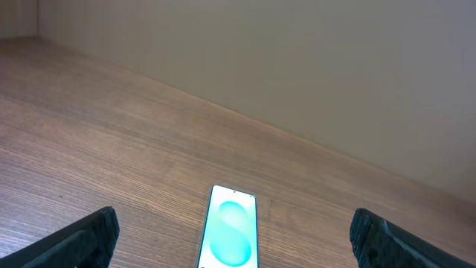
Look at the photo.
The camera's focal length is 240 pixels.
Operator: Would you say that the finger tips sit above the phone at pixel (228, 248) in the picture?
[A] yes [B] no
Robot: [A]
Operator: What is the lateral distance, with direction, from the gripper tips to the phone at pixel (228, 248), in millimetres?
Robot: 11 millimeters to the left.
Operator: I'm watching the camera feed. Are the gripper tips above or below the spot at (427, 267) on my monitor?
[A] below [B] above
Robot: [B]
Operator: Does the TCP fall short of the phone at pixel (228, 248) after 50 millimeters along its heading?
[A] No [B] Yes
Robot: [B]
